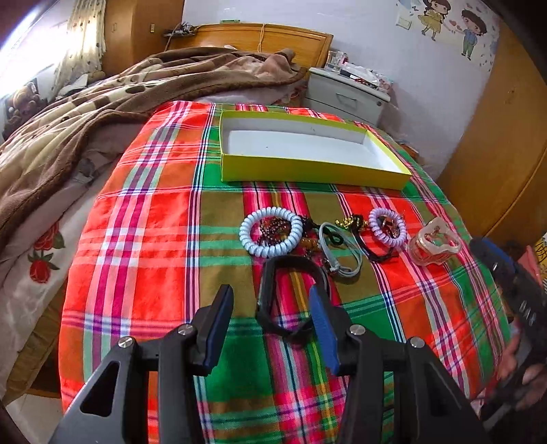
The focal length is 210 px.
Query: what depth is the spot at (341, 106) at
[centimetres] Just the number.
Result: 82.5
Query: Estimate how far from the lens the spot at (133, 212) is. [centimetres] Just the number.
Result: 17.2
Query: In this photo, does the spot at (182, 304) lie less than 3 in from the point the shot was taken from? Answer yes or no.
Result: No
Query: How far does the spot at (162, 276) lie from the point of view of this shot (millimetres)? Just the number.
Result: 143
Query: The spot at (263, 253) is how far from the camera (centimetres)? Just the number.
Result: 16.3
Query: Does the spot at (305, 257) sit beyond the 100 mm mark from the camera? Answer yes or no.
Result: Yes
